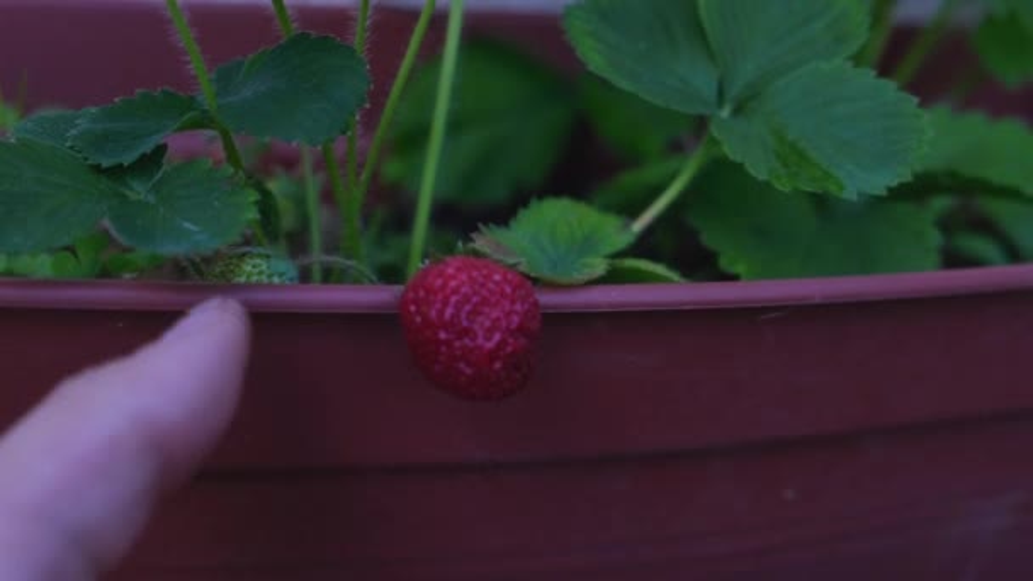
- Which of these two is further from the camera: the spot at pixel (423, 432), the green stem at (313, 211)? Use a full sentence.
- Of the spot at pixel (423, 432) and the green stem at (313, 211), the more remote from the camera is the green stem at (313, 211).
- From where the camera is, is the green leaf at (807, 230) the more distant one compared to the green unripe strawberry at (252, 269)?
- Yep.
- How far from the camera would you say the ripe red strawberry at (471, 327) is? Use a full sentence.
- Along the camera's viewing axis, the ripe red strawberry at (471, 327) is 28.5 centimeters out.
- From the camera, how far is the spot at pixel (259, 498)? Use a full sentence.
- By my estimate, the spot at pixel (259, 498) is 31.6 centimeters from the camera.
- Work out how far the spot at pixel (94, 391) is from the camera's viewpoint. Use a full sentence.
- The depth at the spot at pixel (94, 391) is 26.0 centimeters.
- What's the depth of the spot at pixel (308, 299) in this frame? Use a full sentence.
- In this image, the depth of the spot at pixel (308, 299) is roughly 29.2 centimeters.
